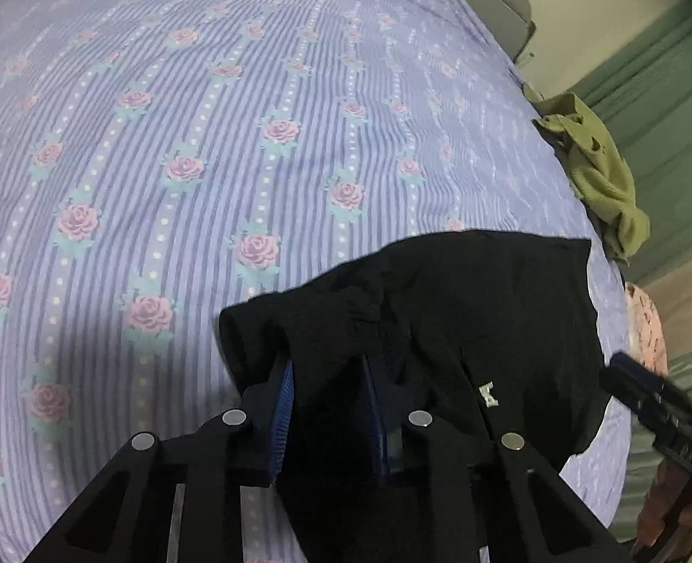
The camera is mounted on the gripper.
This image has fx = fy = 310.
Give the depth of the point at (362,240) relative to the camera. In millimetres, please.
Close to 181 mm.

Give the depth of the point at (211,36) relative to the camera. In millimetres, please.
Close to 177 mm.

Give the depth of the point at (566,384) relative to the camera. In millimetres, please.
Close to 247 mm.

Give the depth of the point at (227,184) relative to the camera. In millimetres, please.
Close to 151 mm.

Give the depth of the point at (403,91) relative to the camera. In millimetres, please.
Close to 273 mm.

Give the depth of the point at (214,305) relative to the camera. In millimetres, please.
Close to 131 mm.

